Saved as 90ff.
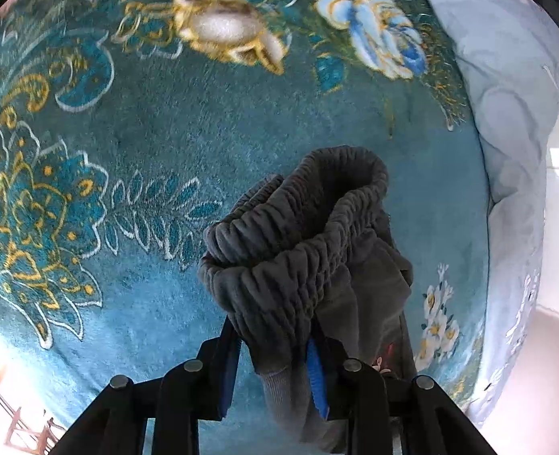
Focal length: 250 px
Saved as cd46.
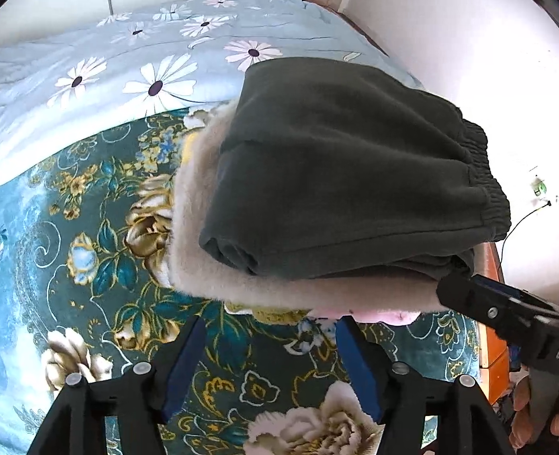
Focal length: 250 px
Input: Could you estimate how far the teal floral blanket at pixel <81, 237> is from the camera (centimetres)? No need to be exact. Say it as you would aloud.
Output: Thirty centimetres
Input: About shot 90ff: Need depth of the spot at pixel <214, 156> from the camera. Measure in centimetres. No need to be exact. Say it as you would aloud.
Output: Seventeen centimetres
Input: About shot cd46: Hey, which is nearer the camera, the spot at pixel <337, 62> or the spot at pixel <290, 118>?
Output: The spot at pixel <290, 118>
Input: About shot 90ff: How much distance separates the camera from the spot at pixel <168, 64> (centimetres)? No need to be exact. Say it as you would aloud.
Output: Fifteen centimetres
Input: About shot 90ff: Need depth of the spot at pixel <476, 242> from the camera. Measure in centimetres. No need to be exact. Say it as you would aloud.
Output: Thirty-four centimetres
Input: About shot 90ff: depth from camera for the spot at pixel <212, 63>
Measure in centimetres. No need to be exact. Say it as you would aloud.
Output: Sixteen centimetres
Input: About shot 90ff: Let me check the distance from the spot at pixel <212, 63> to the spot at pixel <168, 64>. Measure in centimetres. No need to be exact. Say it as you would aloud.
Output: Four centimetres
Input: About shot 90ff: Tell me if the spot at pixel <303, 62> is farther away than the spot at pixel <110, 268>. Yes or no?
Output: Yes
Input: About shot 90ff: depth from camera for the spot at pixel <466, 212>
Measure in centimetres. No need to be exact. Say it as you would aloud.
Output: Thirty-two centimetres
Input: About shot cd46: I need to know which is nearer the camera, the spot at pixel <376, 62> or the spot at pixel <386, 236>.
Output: The spot at pixel <386, 236>
